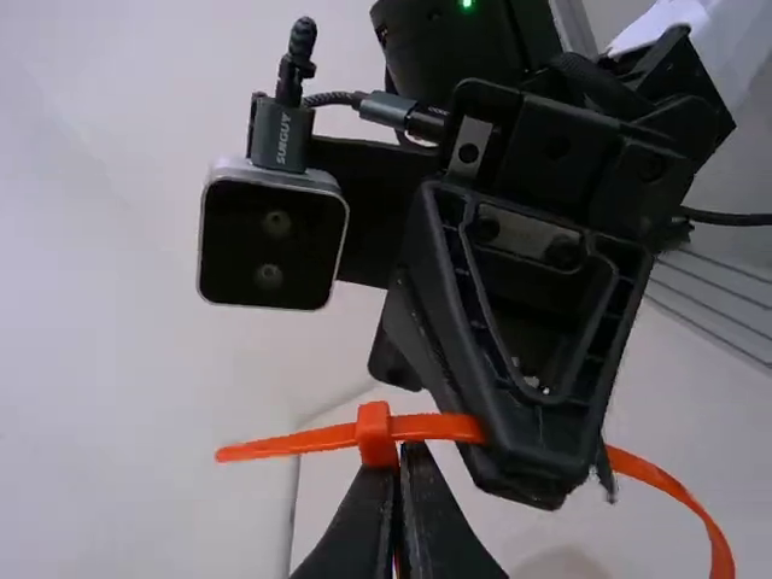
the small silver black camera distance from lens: 5.6 inches
